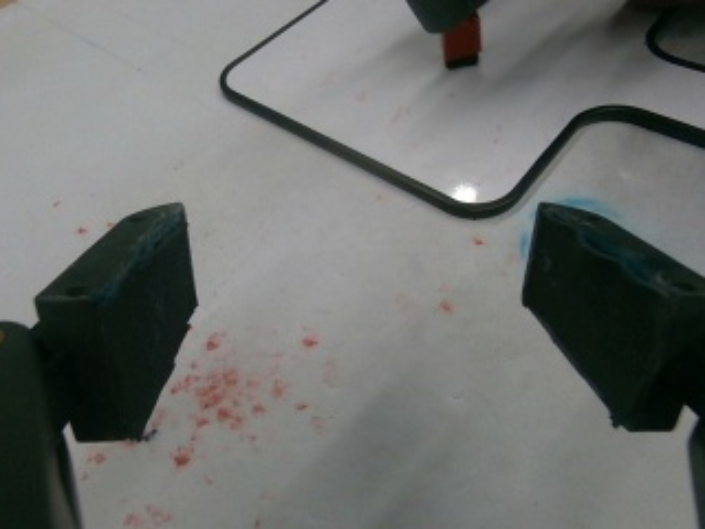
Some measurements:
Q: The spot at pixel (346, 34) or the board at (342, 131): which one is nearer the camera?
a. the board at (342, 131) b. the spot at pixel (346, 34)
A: a
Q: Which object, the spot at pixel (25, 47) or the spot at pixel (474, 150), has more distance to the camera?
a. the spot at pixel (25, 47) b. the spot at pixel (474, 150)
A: a
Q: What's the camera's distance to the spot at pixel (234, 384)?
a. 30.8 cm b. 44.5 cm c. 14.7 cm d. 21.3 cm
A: c
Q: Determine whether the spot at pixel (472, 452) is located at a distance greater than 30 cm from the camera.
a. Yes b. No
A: b
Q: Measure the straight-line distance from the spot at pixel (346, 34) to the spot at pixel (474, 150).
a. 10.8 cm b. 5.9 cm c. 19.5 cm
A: a
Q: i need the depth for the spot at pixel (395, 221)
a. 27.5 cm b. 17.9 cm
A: b
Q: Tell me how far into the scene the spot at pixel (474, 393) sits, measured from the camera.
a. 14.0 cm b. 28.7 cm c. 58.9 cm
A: a
